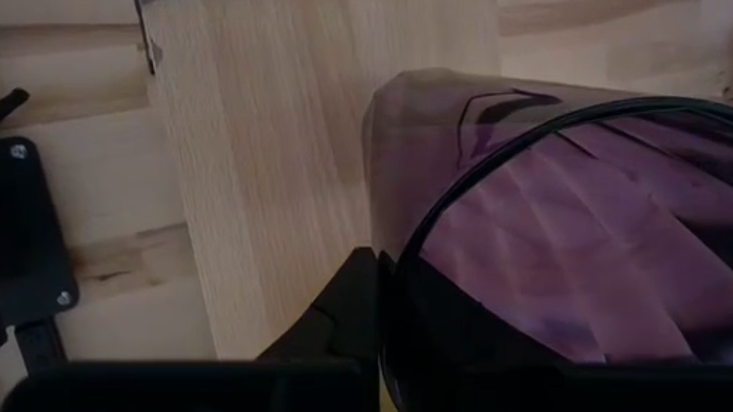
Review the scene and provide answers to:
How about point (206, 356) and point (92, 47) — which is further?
point (206, 356)

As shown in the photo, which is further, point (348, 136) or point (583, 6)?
point (583, 6)

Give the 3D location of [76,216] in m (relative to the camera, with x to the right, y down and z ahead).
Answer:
(-0.210, 0.008, 0.322)

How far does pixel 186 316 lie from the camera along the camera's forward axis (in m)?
0.372

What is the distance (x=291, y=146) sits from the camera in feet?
0.775

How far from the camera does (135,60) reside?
31.6 centimetres

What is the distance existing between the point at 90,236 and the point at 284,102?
20.3 centimetres

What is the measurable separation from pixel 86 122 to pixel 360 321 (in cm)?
32.1

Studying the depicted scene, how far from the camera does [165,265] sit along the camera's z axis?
0.356 m

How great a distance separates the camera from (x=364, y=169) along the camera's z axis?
0.840 feet

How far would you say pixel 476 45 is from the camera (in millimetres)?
270

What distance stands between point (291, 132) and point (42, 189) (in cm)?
18.8

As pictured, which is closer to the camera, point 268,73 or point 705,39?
point 268,73

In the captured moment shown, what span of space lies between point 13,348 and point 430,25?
35.8 cm

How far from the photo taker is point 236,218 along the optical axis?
232 millimetres

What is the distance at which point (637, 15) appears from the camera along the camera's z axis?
0.513 metres

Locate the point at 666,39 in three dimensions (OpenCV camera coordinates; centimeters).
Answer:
(34.2, -19.1, 54.0)
